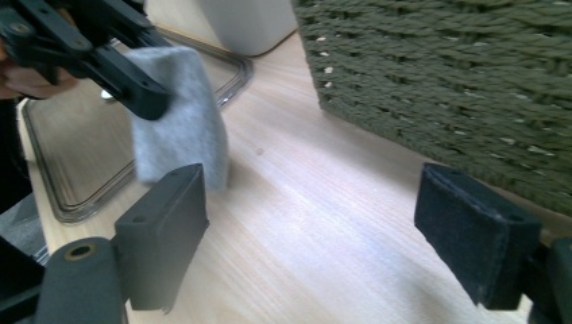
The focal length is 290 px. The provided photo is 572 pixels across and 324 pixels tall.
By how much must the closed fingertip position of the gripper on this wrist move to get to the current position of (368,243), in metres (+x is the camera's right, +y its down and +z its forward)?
(0.031, 0.033, 0.027)

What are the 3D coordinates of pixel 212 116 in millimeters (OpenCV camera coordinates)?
(-39, -23, 156)

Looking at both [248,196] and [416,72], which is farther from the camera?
[248,196]

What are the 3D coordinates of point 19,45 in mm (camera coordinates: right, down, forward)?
(-122, -53, 134)

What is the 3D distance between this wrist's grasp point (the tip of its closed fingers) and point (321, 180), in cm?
6.0

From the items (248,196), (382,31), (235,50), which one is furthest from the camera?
(235,50)

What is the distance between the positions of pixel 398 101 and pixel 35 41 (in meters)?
0.176

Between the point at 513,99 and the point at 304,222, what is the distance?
10.5 cm

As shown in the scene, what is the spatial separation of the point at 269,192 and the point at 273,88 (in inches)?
3.98

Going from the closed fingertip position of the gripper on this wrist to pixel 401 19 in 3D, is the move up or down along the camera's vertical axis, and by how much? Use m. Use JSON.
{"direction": "up", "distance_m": 0.062}

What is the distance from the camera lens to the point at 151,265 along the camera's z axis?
6.4 cm

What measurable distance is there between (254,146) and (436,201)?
140mm

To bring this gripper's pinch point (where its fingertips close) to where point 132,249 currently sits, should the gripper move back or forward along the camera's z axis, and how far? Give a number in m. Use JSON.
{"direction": "back", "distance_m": 0.049}

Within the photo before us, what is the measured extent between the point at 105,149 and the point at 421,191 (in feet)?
0.881

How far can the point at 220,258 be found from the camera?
160 mm

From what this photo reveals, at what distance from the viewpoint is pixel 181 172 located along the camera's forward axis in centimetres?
9.0

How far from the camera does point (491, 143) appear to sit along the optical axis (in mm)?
123

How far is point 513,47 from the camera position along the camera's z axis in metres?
0.093

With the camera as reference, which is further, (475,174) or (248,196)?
(248,196)

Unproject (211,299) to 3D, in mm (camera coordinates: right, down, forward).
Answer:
(-38, 70, 148)

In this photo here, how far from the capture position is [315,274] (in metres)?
0.139

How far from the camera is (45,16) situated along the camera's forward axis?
141 millimetres

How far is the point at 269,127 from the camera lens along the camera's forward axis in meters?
0.213

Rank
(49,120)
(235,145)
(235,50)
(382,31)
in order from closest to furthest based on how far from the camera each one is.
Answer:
(382,31), (235,145), (235,50), (49,120)

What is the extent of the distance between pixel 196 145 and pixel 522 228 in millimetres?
137

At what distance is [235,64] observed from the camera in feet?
0.919

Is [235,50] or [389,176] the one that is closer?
[389,176]
